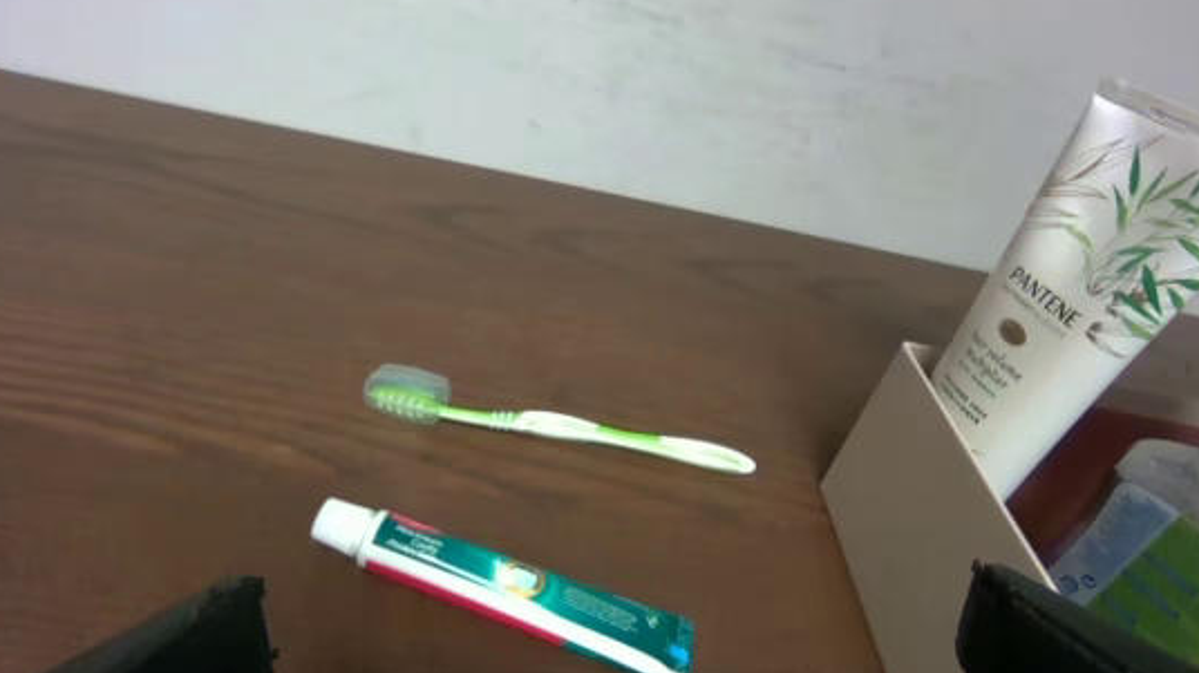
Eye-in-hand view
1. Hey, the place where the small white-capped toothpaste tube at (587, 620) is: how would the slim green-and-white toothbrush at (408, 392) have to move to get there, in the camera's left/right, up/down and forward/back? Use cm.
right by 8.3, down by 7.7, back by 7.5
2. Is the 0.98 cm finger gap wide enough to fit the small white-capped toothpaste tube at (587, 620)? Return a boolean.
false
